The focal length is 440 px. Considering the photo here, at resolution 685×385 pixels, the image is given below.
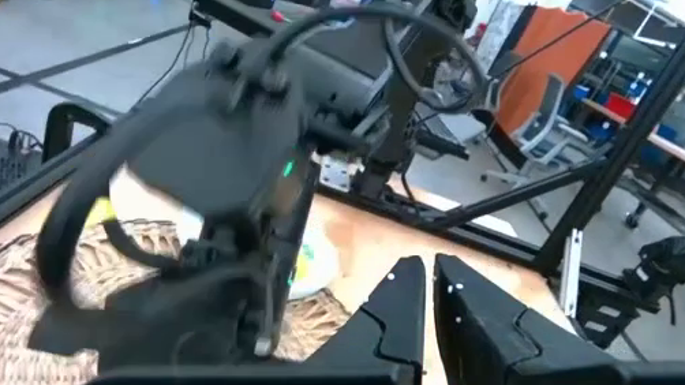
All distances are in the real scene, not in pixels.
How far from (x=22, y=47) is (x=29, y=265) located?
2.799m

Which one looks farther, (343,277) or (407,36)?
(343,277)

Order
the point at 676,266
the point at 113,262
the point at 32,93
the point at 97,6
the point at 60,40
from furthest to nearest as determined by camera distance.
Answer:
the point at 97,6 > the point at 60,40 > the point at 32,93 > the point at 676,266 > the point at 113,262

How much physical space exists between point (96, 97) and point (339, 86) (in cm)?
256.8

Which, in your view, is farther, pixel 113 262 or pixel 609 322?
pixel 609 322

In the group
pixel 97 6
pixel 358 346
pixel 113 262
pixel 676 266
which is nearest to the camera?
pixel 358 346

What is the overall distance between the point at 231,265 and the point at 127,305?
0.051 m

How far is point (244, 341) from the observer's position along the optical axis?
205mm

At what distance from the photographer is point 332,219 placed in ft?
2.189

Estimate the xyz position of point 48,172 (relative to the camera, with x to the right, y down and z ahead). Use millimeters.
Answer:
(-311, -21, 497)

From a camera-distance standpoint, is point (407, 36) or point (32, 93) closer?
point (407, 36)

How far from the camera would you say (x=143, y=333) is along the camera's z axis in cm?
18.1

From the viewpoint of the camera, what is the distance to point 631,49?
437.4 centimetres

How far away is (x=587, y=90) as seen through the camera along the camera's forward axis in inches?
181.43

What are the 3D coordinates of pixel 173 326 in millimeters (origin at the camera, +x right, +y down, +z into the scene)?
(-67, 54, 182)

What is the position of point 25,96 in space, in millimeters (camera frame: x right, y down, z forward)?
(-1480, -452, 2194)

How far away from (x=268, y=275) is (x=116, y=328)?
0.073 meters

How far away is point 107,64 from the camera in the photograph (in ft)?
9.253

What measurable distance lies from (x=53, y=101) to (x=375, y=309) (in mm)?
2614

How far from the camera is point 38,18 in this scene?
9.873 ft

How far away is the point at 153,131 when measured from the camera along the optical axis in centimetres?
17.4

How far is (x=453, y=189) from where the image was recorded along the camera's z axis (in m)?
2.985

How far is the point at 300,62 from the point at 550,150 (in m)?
3.741
